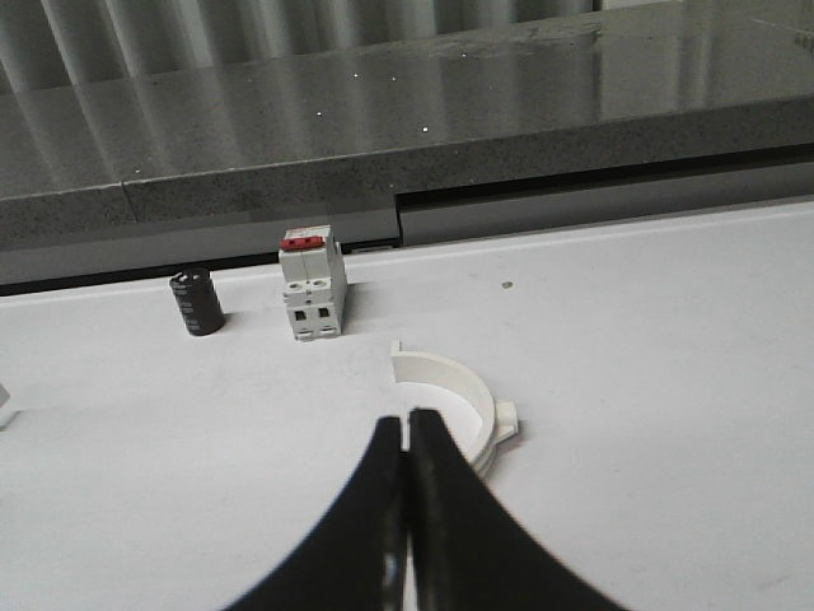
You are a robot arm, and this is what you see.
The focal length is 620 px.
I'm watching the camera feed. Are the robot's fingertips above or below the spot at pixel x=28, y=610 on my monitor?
Above
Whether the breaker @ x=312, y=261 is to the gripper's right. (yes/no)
No
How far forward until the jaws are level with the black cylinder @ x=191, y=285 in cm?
34.9 cm
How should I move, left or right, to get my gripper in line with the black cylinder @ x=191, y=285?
Left
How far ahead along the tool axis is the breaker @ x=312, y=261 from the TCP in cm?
33.4 cm
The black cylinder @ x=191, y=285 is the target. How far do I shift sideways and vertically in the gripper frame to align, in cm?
Left 16.6 cm and down 9.3 cm
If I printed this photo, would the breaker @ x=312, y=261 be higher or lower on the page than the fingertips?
Higher
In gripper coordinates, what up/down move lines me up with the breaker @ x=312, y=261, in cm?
Down 6.8 cm
